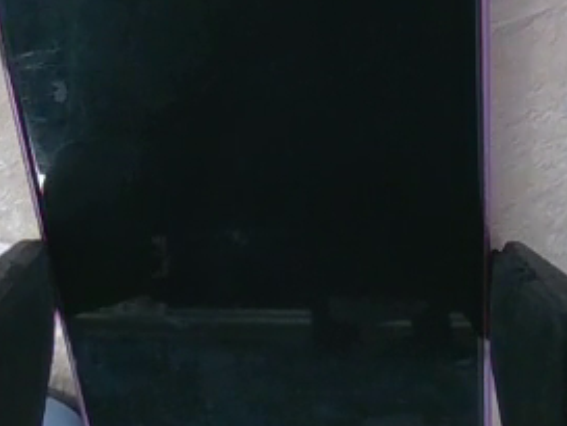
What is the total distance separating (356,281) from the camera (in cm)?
14.5

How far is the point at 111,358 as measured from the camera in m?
0.153

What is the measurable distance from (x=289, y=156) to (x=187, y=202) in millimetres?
18

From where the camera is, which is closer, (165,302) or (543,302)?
(543,302)

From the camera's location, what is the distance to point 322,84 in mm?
132

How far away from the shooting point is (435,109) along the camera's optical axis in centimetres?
13.3

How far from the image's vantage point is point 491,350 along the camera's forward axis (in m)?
0.147

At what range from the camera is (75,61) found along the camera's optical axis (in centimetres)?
13.3

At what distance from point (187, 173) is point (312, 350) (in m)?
0.036

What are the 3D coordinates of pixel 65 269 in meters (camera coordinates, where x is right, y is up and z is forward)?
(-0.035, -0.009, 0.146)

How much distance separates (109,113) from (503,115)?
0.203 feet

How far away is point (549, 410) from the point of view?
116 mm

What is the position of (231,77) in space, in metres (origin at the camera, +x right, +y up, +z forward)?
(-0.008, 0.020, 0.132)

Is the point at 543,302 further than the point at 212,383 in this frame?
No

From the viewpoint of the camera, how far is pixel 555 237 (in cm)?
15.2

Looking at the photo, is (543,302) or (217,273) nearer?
(543,302)

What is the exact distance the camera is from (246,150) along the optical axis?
13.7 centimetres

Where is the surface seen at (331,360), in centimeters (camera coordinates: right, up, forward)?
(0.8, -2.4, 15.1)

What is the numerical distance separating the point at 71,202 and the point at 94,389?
0.034 metres

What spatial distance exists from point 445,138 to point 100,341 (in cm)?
6.6

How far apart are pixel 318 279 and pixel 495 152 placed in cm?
3.5
